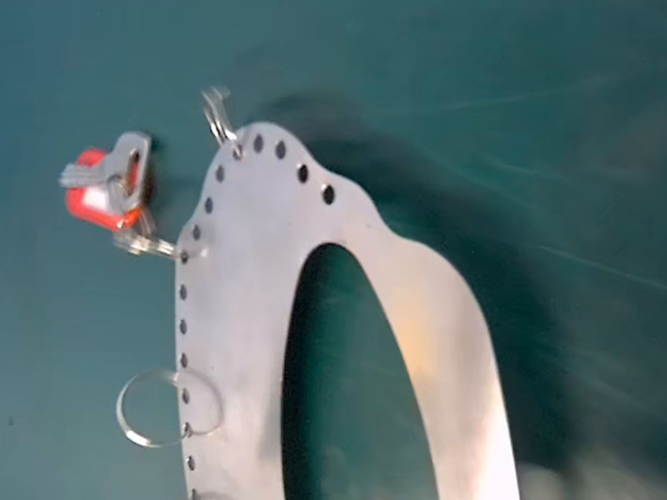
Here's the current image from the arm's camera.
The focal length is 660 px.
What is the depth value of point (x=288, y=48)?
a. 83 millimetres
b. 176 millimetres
b
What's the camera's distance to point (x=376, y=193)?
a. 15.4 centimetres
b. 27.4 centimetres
a
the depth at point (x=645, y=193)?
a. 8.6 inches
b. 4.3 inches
b
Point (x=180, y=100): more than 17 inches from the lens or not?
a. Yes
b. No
b
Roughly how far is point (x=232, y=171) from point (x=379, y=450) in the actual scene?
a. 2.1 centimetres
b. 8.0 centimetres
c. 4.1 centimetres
b
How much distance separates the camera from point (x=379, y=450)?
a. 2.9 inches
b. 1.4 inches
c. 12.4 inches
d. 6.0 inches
d
